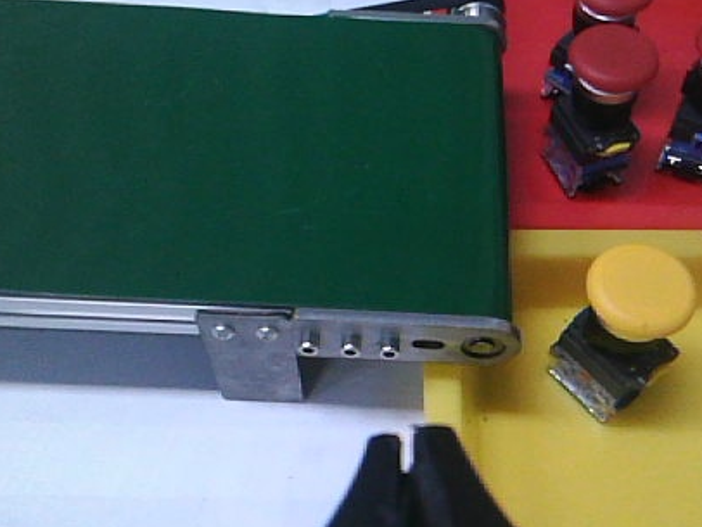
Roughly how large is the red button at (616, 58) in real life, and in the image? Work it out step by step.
True size ≈ 3.6 cm
Opposite edges: (569, 58), (657, 58)
Size in pixels = 657 - 569 = 88 px
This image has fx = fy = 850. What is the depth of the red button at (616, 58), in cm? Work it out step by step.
Distance = focal length * true size / size in pixels = 850 * 3.6 / 88 = 34.8 cm
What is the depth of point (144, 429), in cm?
34.4
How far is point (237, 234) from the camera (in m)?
0.310
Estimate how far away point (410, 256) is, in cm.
30.8
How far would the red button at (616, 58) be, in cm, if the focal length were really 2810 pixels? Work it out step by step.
Distance = focal length * true size / size in pixels = 2810 * 3.6 / 88 = 115.0 cm
